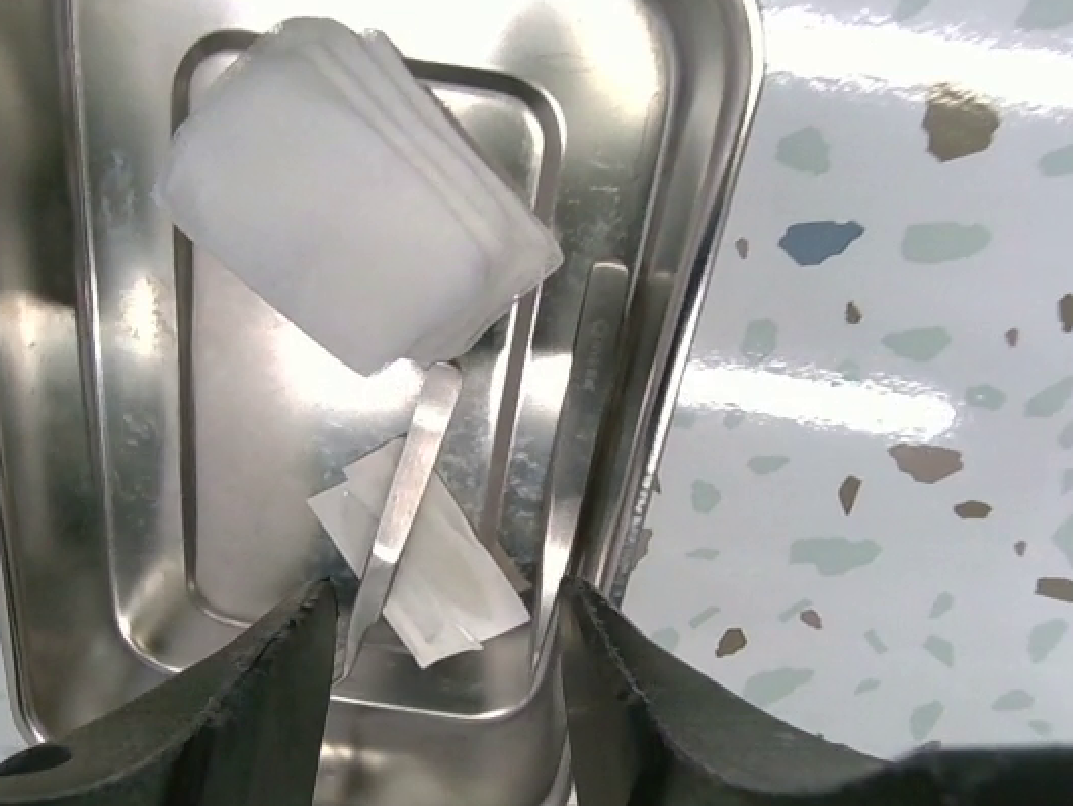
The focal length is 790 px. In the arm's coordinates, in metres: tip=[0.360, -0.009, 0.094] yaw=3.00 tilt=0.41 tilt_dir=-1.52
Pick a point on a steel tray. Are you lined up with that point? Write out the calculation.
Steel tray: at (96, 472)
Spot straight below the gripper: (484, 425)
Error right in the picture ~ -0.116 m
Error up in the picture ~ -0.018 m
Picture right, in the arm's axes = (cos(yaw), sin(yaw)) = (cos(3.00), sin(3.00)) = (-0.990, 0.141)
Picture up, in the arm's axes = (-sin(yaw), cos(yaw)) = (-0.141, -0.990)
Move = error right * picture right + error up * picture up = -0.116 * (-0.990, 0.141) + (-0.018) * (-0.141, -0.990) = (0.117, 0.001) m
Goal = tip + move = (0.360, -0.009) + (0.117, 0.001) = (0.477, -0.008) m
Distance to move = sqrt(0.117**2 + 0.001**2) = 0.117 m
Lined up (within 0.02 m)? 0.117 >= 0.02, so no
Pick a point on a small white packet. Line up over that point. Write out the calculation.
Small white packet: at (440, 574)
Spot straight below the gripper: (484, 425)
Error right in the picture ~ -0.013 m
Error up in the picture ~ -0.048 m
Picture right, in the arm's axes = (cos(yaw), sin(yaw)) = (cos(3.00), sin(3.00)) = (-0.990, 0.141)
Picture up, in the arm's axes = (-sin(yaw), cos(yaw)) = (-0.141, -0.990)
Move = error right * picture right + error up * picture up = -0.013 * (-0.990, 0.141) + (-0.048) * (-0.141, -0.990) = (0.020, 0.046) m
Goal = tip + move = (0.360, -0.009) + (0.020, 0.046) = (0.380, 0.037) m
Distance to move = sqrt(0.020**2 + 0.046**2) = 0.050 m
Lined up before the move (within 0.02 m)? 0.050 >= 0.02, so no
